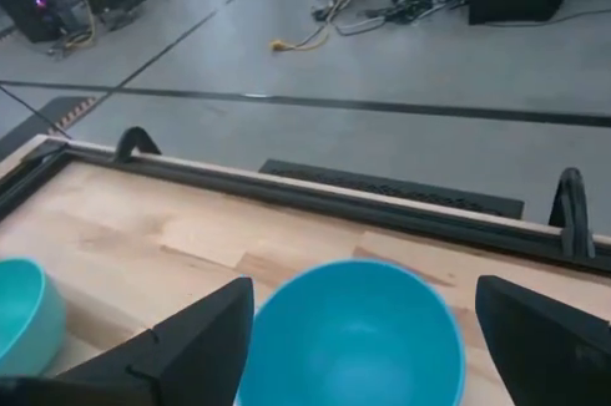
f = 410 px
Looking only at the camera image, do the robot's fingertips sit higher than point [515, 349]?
yep
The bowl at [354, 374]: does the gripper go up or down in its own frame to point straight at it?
down
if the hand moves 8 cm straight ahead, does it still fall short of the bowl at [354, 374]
yep
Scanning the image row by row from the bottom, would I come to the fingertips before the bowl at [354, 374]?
nope
